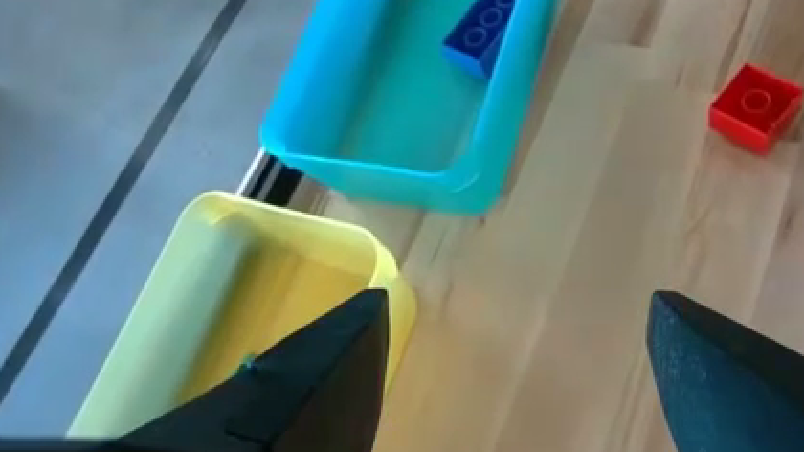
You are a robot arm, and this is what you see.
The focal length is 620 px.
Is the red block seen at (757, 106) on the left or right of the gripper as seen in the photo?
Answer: right
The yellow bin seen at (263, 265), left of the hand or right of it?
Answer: left
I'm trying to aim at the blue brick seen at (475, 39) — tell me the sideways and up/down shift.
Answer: left by 0.010 m, up by 0.028 m
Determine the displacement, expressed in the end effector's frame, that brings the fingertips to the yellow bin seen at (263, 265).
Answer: left by 0.136 m, down by 0.099 m, forward by 0.240 m
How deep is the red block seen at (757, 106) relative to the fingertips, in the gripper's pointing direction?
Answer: 0.206 m
